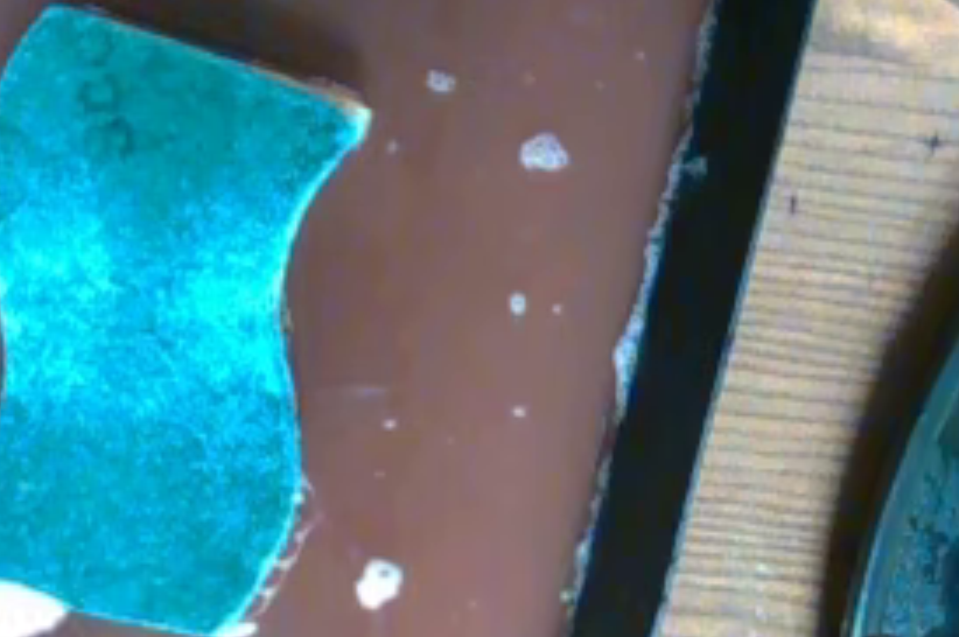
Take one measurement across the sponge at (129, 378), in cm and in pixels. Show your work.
Actual span ≈ 11.2 cm
Edges: (88, 609), (189, 47)
Span in the image = √((189 - 88)² + (609 - 47)²) = 571 px
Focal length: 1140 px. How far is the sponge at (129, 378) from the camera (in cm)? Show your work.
Depth = focal length · actual span / span in the image = 1140 · 11.2 / 571 = 22.4 cm
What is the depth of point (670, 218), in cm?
25.8
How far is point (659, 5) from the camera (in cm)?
25.3
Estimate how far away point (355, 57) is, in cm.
24.7
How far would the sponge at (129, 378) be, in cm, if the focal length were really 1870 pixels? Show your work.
Depth = focal length · actual span / span in the image = 1870 · 11.2 / 571 = 36.7 cm
